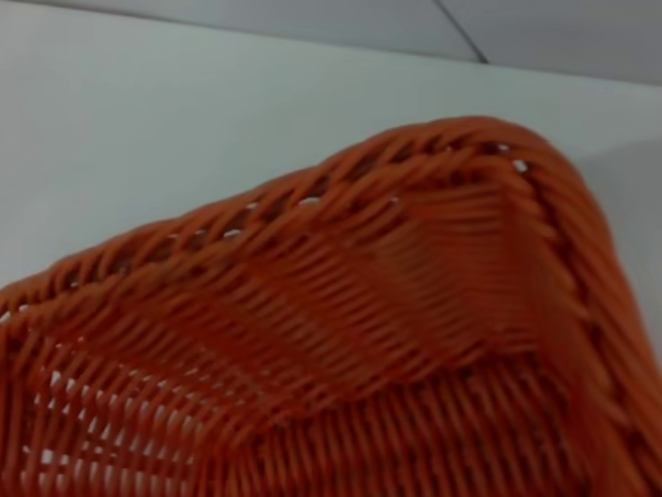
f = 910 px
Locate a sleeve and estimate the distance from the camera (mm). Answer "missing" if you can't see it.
missing

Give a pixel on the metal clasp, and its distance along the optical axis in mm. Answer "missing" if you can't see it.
missing

How far away from the viewer does the orange basket located at <354, 367> sit? [mm]
Answer "missing" if you can't see it.
299

